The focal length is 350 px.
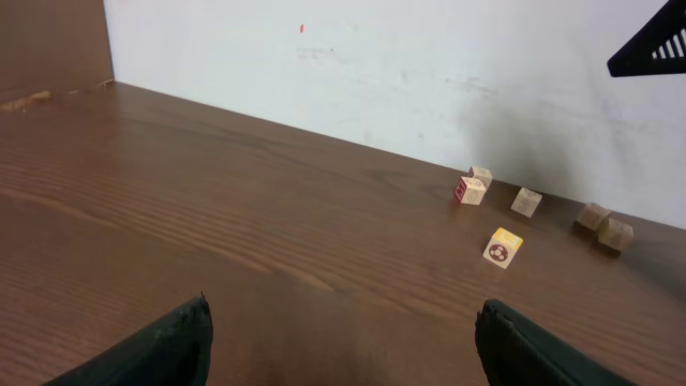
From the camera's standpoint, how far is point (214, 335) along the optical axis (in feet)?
0.877

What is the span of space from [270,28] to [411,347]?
0.514 metres

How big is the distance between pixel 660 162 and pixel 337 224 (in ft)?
1.731

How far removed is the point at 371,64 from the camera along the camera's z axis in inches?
21.96

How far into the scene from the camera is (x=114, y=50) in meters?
0.635

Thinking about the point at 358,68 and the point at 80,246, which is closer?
the point at 80,246

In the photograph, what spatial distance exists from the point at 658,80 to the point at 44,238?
30.20 inches

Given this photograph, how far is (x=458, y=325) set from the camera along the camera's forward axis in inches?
12.62

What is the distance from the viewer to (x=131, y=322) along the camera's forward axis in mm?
263

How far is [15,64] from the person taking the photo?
493 millimetres

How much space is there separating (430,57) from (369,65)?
0.096 metres

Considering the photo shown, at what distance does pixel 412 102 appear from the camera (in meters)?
0.573

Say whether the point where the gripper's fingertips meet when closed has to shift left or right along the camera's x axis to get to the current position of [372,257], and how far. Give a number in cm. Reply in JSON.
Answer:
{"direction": "right", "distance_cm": 3.0}

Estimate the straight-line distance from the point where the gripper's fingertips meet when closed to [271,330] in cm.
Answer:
20.8

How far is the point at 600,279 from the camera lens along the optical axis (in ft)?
1.386

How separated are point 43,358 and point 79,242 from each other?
0.117 meters

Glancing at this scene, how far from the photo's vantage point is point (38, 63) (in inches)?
20.50

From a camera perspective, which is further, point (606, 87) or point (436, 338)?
point (606, 87)

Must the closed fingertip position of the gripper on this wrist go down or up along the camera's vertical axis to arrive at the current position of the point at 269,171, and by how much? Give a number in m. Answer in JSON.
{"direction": "up", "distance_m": 0.066}

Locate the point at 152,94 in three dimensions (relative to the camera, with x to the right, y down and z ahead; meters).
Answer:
(-0.358, -0.184, 0.641)

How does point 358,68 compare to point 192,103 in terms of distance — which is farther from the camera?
point 192,103

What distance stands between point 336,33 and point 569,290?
477mm

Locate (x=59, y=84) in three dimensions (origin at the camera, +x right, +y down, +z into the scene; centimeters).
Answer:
(-46.4, -17.8, 55.8)

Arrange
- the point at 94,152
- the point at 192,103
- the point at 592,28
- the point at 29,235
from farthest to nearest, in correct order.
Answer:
the point at 192,103
the point at 592,28
the point at 94,152
the point at 29,235

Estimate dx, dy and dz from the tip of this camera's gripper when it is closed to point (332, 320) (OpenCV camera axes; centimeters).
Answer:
(-1.0, 7.5, 20.5)

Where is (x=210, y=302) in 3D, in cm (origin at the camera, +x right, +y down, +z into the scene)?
(-11.3, 9.1, 29.0)

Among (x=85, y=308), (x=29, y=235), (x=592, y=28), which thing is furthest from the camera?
(x=592, y=28)
